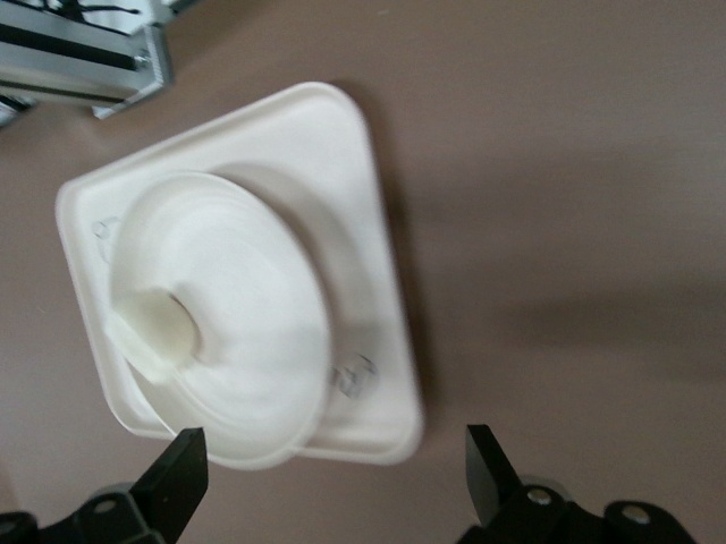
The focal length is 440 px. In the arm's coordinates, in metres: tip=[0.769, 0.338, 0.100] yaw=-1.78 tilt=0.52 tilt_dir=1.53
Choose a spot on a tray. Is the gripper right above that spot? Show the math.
Tray: pixel (363, 204)
Where the gripper would land: (433, 345)
Offset right in the image: about -0.043 m
Offset up in the image: about 0.081 m
Image right, in the arm's axes = (cos(yaw), sin(yaw)) = (cos(-1.78), sin(-1.78)) = (-0.208, -0.978)
Image up, in the arm's axes = (-sin(yaw), cos(yaw)) = (0.978, -0.208)
Move = offset right * image right + offset up * image up = -0.043 * (-0.208, -0.978) + 0.081 * (0.978, -0.208) = (0.088, 0.025) m
New position = tip + move = (0.769, 0.338) + (0.088, 0.025) = (0.857, 0.363) m
Length of the move = sqrt(0.088^2 + 0.025^2) = 0.091 m
Lined up (within 0.02 m)? 0.091 >= 0.02, so no
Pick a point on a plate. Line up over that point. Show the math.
Plate: pixel (244, 285)
Where the gripper would land: (433, 345)
Offset right in the image: about -0.135 m
Offset up in the image: about 0.025 m
Image right, in the arm's axes = (cos(yaw), sin(yaw)) = (cos(-1.78), sin(-1.78)) = (-0.208, -0.978)
Image up, in the arm's axes = (-sin(yaw), cos(yaw)) = (0.978, -0.208)
Move = offset right * image right + offset up * image up = -0.135 * (-0.208, -0.978) + 0.025 * (0.978, -0.208) = (0.053, 0.127) m
New position = tip + move = (0.769, 0.338) + (0.053, 0.127) = (0.822, 0.465) m
Length of the move = sqrt(0.053^2 + 0.127^2) = 0.138 m
Lined up already (within 0.02 m)? 0.138 >= 0.02, so no
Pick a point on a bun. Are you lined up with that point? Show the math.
Bun: pixel (159, 331)
Where the gripper would land: (433, 345)
Offset right in the image: about -0.187 m
Offset up in the image: about -0.007 m (as if seen from straight overhead; perspective puts the point's pixel above the landing spot)
Image right, in the arm's axes = (cos(yaw), sin(yaw)) = (cos(-1.78), sin(-1.78)) = (-0.208, -0.978)
Image up, in the arm's axes = (-sin(yaw), cos(yaw)) = (0.978, -0.208)
Move = offset right * image right + offset up * image up = -0.187 * (-0.208, -0.978) + (-0.007) * (0.978, -0.208) = (0.032, 0.184) m
New position = tip + move = (0.769, 0.338) + (0.032, 0.184) = (0.801, 0.522) m
Length of the move = sqrt(0.032^2 + 0.184^2) = 0.187 m
Lined up (within 0.02 m)? 0.187 >= 0.02, so no
